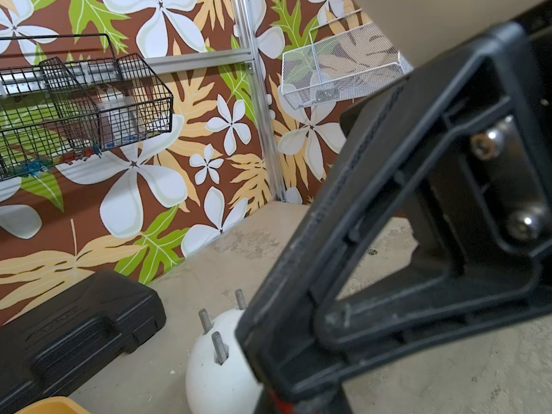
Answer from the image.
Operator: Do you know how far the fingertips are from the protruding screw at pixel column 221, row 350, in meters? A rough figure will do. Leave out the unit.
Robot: 0.22
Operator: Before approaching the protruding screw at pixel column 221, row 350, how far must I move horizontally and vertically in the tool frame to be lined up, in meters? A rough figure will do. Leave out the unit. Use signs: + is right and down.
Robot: (-0.08, 0.17)
